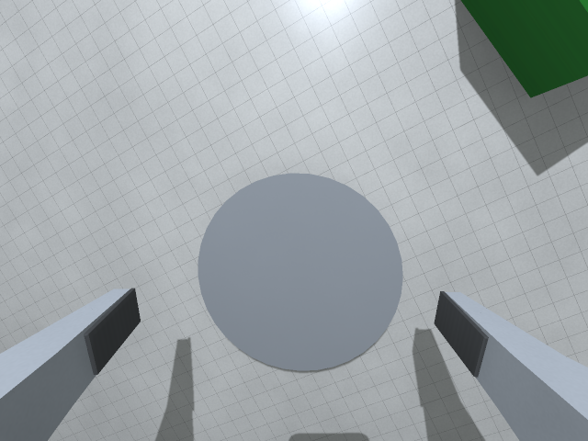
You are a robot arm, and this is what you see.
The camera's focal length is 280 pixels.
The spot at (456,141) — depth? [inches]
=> It's about 4.5 inches away.
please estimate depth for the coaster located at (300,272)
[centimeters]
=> Around 12.6 centimeters.
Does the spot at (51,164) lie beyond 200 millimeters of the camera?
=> No
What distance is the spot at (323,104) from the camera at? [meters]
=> The depth is 0.117 meters.
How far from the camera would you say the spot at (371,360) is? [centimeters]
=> Looks like 13.3 centimeters.
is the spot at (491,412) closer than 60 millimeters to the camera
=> No
